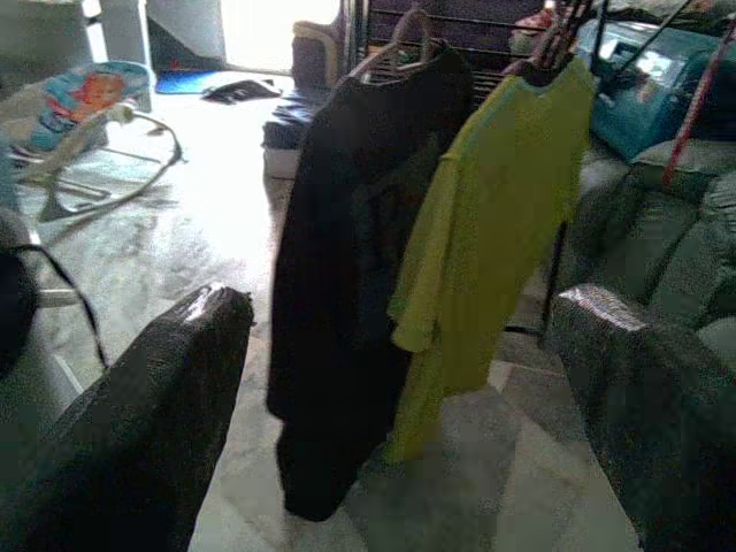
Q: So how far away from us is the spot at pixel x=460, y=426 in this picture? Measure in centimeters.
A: 96.0
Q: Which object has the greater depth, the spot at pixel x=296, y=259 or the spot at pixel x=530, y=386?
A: spot at pixel x=530, y=386
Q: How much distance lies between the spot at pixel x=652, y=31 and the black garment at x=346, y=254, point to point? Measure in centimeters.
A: 106.6
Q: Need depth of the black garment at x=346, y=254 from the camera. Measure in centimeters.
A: 50.2
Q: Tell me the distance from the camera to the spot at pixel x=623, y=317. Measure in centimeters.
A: 8.2
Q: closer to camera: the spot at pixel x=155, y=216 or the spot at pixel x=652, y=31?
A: spot at pixel x=652, y=31
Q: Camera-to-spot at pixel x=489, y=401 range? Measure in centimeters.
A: 101.3
